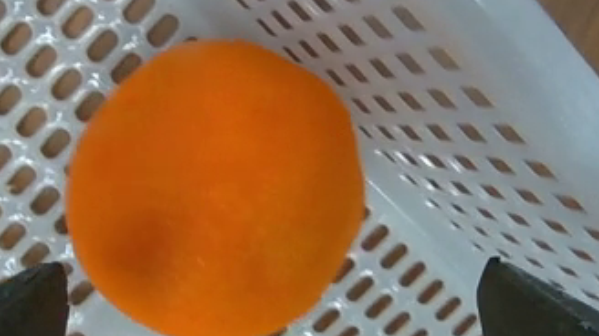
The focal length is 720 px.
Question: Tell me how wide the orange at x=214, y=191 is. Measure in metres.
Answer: 0.074 m.

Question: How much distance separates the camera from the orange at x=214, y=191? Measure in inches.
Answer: 6.4 in.

